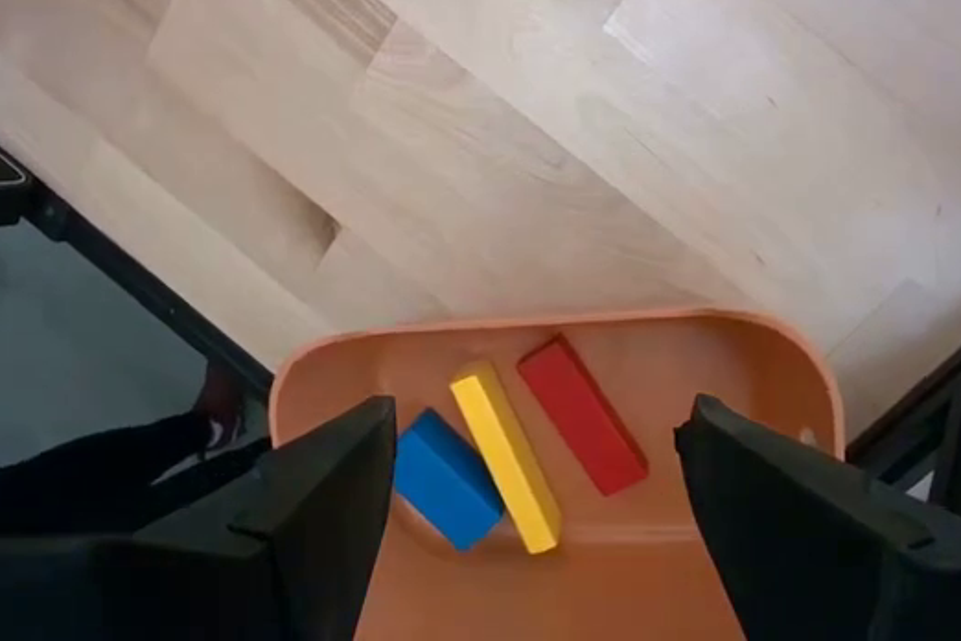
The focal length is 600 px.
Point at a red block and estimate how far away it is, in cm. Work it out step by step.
Position in the image: (555, 374)
Opposite edges: (539, 351), (629, 486)
Apparent size = √((629 − 539)² + (486 − 351)²) = 162 px
Real size ≈ 7.8 cm
Distance from the camera = focal length × real size / apparent size = 600 × 7.8 / 162 = 28.9 cm
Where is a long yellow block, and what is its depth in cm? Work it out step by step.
Position in the image: (494, 426)
Opposite edges: (467, 368), (550, 547)
Apparent size = √((550 − 467)² + (547 − 368)²) = 197 px
Real size ≈ 9.4 cm
Distance from the camera = focal length × real size / apparent size = 600 × 9.4 / 197 = 28.6 cm
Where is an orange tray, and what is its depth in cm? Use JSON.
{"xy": [625, 584], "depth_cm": 27.3}
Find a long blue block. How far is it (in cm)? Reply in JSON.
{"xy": [444, 485], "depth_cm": 28.0}
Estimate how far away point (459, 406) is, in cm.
30.1
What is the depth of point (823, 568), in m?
0.068
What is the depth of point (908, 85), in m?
0.233
